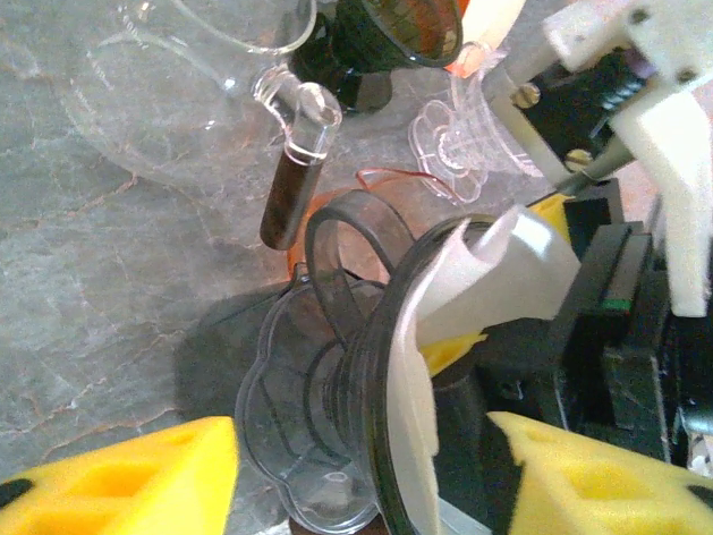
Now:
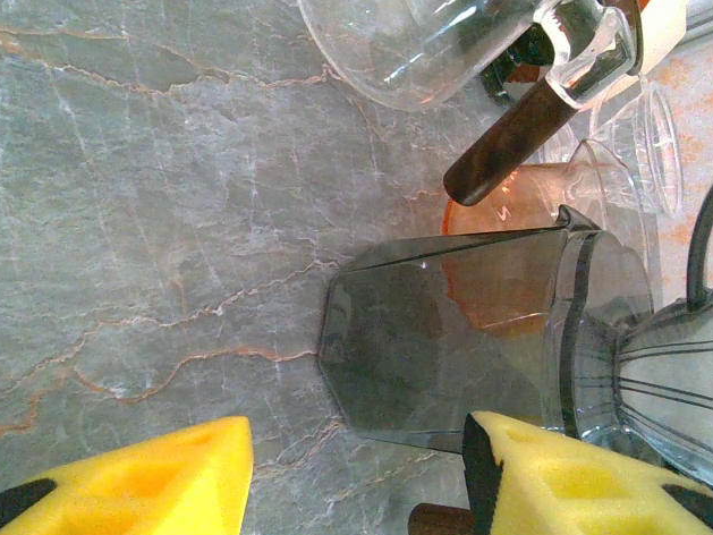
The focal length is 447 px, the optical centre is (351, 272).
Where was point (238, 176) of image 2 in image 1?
[66, 296]
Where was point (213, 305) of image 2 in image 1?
[66, 402]
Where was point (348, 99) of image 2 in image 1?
[165, 188]
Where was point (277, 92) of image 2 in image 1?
[88, 213]
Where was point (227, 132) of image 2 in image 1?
[46, 266]
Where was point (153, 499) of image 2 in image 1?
on the gripper
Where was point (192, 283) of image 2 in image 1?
[42, 393]
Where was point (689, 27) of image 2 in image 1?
out of view
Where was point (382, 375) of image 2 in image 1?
hidden
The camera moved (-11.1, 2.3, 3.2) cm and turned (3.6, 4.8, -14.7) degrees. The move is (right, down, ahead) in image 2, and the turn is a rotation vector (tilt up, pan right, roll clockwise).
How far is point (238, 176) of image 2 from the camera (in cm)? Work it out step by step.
Match in image 1: (66, 296)
Lens distortion: small
Corrected for the turn = (66, 296) rotated by (-3.6, -4.8, 14.7) degrees = (10, 244)
Disparity in x = 10 - 238 = -228 px
Pixels from centre = 10 - 351 = -341 px
Depth = (focal length * move right - pixels from centre * move ahead) / disparity = (447 * (-11.1) - (-341) * 3.2) / (-228) = (-4961.7 - (-1091.2)) / (-228) = -3870.5 / (-228) = 17.0 cm
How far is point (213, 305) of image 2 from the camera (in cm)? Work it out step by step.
Match in image 1: (66, 402)
Lens distortion: small
Corrected for the turn = (66, 402) rotated by (-3.6, -4.8, 14.7) degrees = (-25, 354)
Disparity in x = -25 - 213 = -238 px
Pixels from centre = -25 - 351 = -376 px
Depth = (focal length * move right - pixels from centre * move ahead) / disparity = (447 * (-11.1) - (-376) * 3.2) / (-238) = (-4961.7 - (-1203.2)) / (-238) = -3758.5 / (-238) = 15.8 cm
